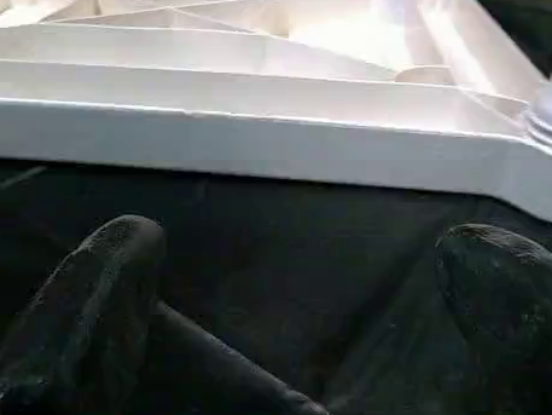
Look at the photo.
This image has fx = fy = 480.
- Estimate depth: point <471, 201>.
A. 11.2 centimetres B. 22.3 centimetres
- B. 22.3 centimetres
- What's the depth of point <97, 358> in this frame?
A. 6.4 centimetres B. 11.8 centimetres C. 39.5 centimetres D. 21.6 centimetres
- A. 6.4 centimetres
- Is point <505, 209> less than 10 centimetres out from the lens?
A. No B. Yes
- A. No
- Please report the distance between the lens and point <265, 367>.
A. 33.4 centimetres B. 6.9 centimetres C. 15.2 centimetres D. 3.2 centimetres
- C. 15.2 centimetres
- Using depth, how far is point <245, 358> from point <505, 209>?
A. 27.4 centimetres B. 14.0 centimetres
- B. 14.0 centimetres
- Length of the straight line joining point <97, 358> and point <76, 323>?
- 0.6 centimetres.
